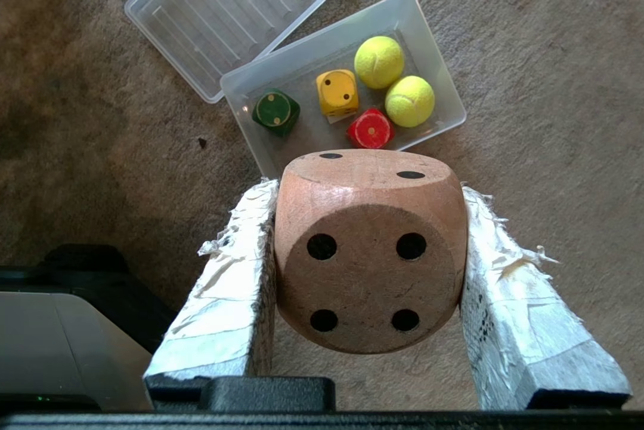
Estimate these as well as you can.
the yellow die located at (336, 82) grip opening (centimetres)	5.1
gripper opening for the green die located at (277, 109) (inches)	2.2
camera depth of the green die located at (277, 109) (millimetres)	506
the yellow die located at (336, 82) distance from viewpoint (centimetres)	50.2
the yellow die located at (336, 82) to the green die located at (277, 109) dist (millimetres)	85
